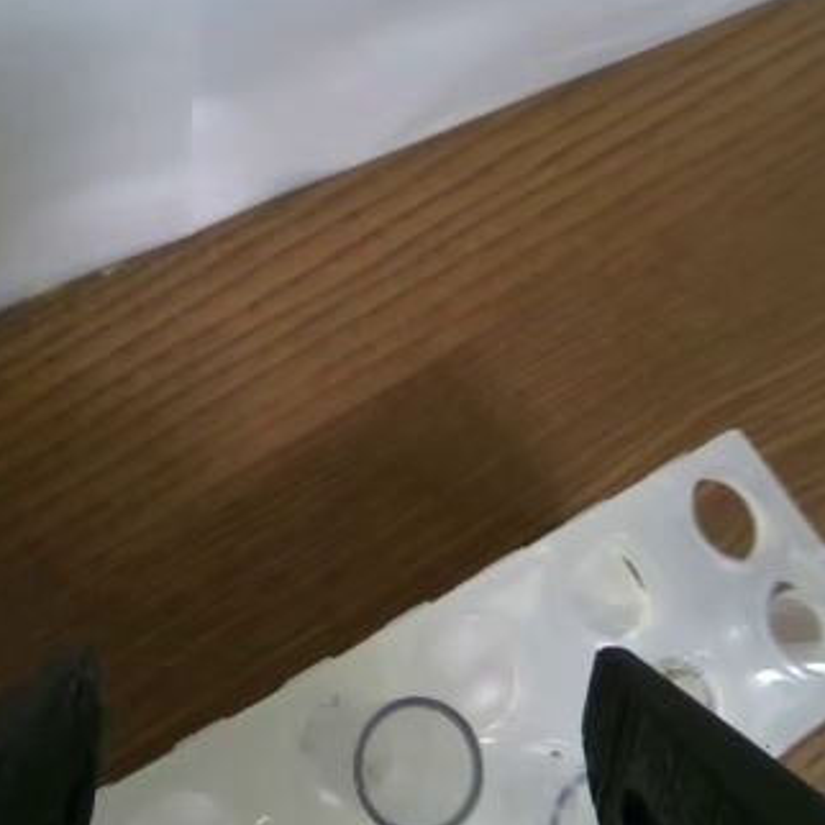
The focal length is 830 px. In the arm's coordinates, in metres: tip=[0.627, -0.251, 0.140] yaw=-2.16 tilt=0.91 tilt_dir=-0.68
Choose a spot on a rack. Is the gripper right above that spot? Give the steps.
Rack: pixel (562, 654)
Where the gripper would land: (308, 723)
Error right in the picture ≈ 0.047 m
Error up in the picture ≈ 0.014 m
Picture right, in the arm's axes = (cos(yaw), sin(yaw)) = (cos(-2.16), sin(-2.16)) = (-0.556, -0.831)
Picture up, in the arm's axes = (-sin(yaw), cos(yaw)) = (0.831, -0.556)
Move = error right × picture right + error up × picture up = 0.047 × (-0.556, -0.831) + 0.014 × (0.831, -0.556) = (-0.014, -0.047) m
New position = tip + move = (0.627, -0.251) + (-0.014, -0.047) = (0.613, -0.298) m
Distance to move = √((-0.014)² + (-0.047)²) = 0.049 m
Lined up (within 0.02 m)? 0.049 ≥ 0.02, so no
